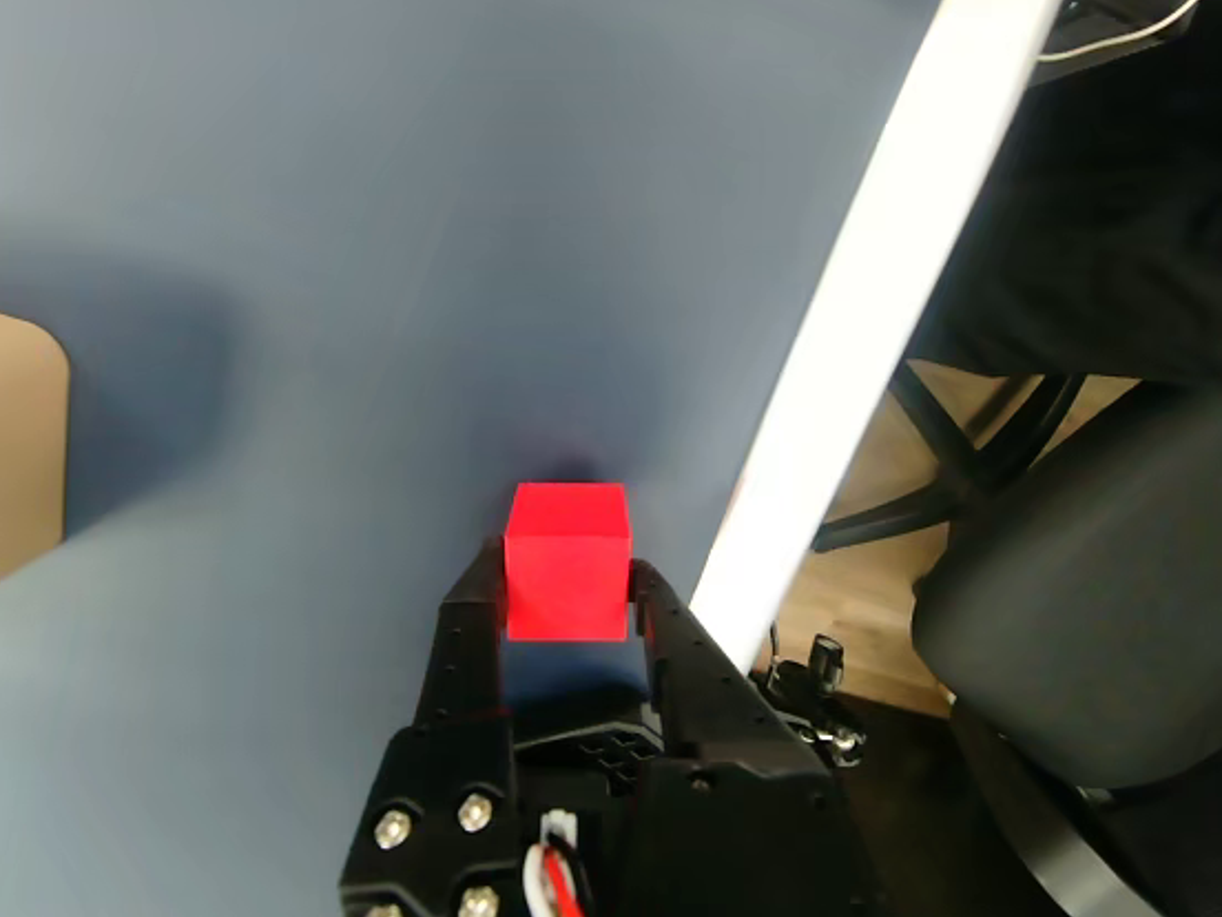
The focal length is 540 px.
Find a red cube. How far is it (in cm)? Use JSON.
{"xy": [570, 530], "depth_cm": 13.7}
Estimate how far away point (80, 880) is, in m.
0.198
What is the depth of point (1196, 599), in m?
0.392
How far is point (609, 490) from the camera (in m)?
0.158
